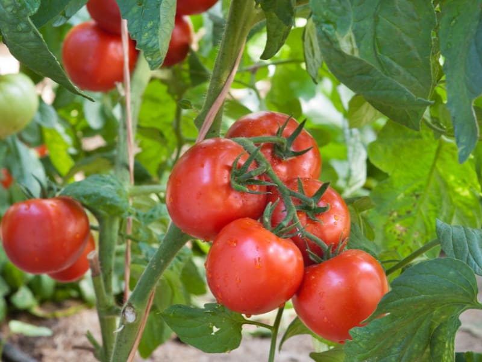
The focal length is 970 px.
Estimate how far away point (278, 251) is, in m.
0.623
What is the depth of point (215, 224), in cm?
65.2
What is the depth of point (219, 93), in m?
0.708
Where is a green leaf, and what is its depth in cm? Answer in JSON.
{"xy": [206, 326], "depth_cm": 70.3}
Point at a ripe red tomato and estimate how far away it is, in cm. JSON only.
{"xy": [210, 190], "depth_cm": 64.2}
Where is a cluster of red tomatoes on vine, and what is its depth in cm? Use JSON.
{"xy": [274, 225], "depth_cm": 66.2}
